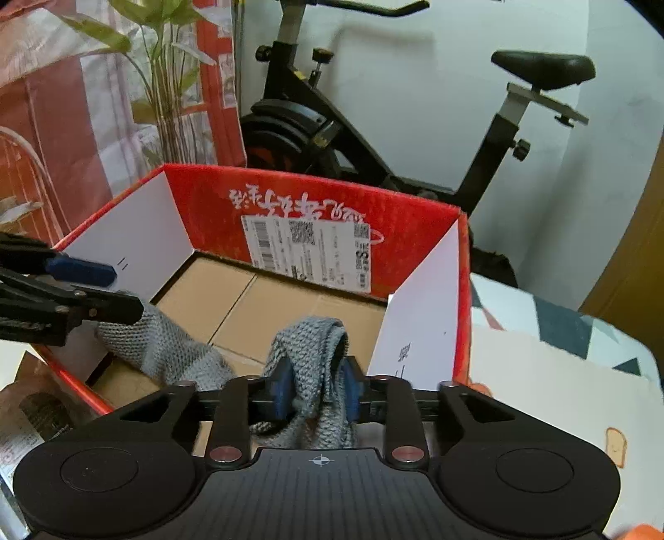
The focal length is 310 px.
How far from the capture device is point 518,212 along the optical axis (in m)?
0.88

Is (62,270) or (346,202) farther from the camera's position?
(346,202)

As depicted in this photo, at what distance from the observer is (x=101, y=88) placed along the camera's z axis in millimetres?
363

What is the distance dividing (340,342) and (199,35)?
730 millimetres

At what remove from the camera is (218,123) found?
0.66m

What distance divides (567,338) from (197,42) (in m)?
0.85

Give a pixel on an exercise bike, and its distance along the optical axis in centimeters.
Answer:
(332, 124), 72.6 centimeters

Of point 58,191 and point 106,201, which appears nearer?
point 58,191

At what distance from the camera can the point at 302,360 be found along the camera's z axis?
129mm

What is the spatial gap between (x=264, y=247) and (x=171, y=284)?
0.12 meters

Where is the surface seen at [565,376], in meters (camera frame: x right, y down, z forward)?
(0.269, 0.093, 0.246)

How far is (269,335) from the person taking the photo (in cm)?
29.1

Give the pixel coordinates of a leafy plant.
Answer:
(166, 83)

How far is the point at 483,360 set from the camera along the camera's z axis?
27.1 centimetres

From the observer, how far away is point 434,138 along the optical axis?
0.86 m

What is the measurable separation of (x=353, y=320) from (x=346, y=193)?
0.12 meters

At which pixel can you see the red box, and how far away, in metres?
(415, 233), 0.245 metres

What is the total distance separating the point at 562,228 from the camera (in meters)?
0.64

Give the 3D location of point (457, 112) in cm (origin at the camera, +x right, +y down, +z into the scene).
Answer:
(43.1, -54.6, 77.1)

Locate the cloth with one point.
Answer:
(311,352)

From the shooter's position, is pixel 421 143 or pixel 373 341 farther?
pixel 421 143

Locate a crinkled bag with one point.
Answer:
(33,407)
